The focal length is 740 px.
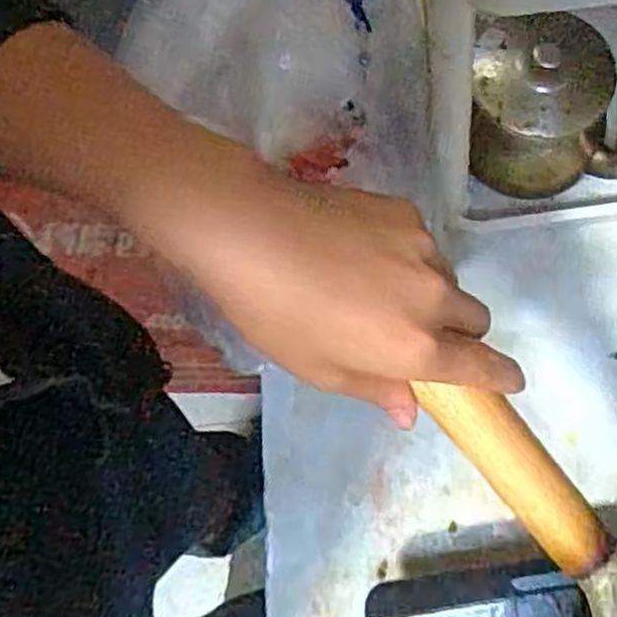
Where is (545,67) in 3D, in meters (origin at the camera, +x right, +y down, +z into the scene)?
(0.127, -0.130, 0.374)

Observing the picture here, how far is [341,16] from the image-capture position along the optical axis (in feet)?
1.440

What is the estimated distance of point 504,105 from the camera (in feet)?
1.272

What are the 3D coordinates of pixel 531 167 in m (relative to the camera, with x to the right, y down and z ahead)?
(0.132, -0.083, 0.418)

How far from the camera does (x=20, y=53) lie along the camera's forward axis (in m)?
0.281

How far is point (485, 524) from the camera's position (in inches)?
17.94

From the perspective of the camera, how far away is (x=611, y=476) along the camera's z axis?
45.0 centimetres

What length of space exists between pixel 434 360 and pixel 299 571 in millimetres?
247

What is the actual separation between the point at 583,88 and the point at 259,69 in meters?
0.214

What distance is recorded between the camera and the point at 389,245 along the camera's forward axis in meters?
0.272

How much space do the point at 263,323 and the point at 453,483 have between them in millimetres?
243

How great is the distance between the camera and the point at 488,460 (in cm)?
31.2

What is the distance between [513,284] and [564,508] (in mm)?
193

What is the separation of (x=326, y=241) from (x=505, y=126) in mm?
177

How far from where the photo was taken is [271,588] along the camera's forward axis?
0.478 meters

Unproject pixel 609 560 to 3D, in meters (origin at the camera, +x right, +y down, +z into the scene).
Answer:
(0.125, 0.103, 0.309)

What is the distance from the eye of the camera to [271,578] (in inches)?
18.88
